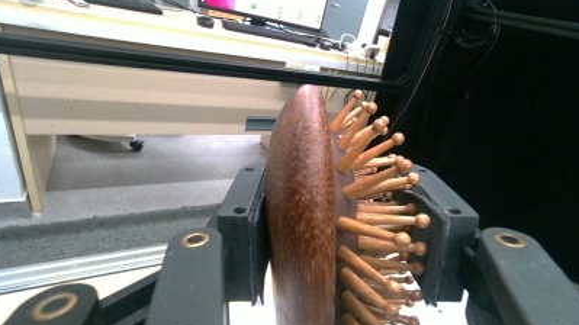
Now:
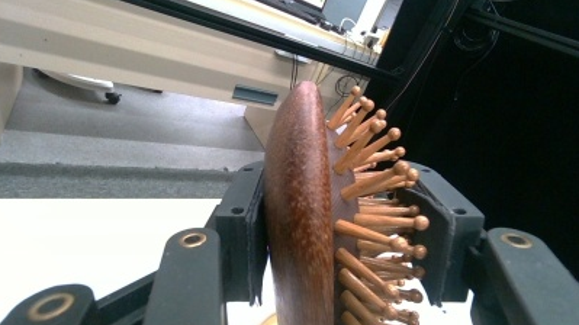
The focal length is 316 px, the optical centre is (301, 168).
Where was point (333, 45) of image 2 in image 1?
[335, 64]
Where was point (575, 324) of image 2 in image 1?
on the gripper
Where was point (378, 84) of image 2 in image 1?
[384, 97]
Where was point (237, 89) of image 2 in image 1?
[248, 121]
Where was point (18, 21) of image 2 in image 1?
[47, 96]
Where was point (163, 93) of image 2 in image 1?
[181, 135]
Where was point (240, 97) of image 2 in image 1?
[253, 129]
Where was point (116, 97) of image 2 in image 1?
[140, 144]
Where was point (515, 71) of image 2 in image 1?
[523, 62]
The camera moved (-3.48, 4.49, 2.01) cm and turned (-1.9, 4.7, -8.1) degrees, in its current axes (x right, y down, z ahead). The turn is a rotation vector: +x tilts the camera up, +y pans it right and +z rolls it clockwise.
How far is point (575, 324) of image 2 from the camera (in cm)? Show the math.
Same point in image 1: it moves with the camera, so can't triangulate
Estimated depth ≈ 5.0 cm
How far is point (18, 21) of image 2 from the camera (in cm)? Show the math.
Same point in image 1: (47, 96)
Lens distortion: small
With the camera's turn undone = (47, 96) rotated by (1.9, -4.7, 8.1) degrees = (13, 39)
Disparity in y = 39 - 21 = 18 px
Pixels from centre = 39 - 168 = -129 px
Depth = (focal length · move down - pixels from centre · move ahead) / disparity = (316 · 4.49 - (-129) · 2.01) / 18 = (1418.84 - (-259.29)) / 18 = 1678.13 / 18 = 93.2 cm
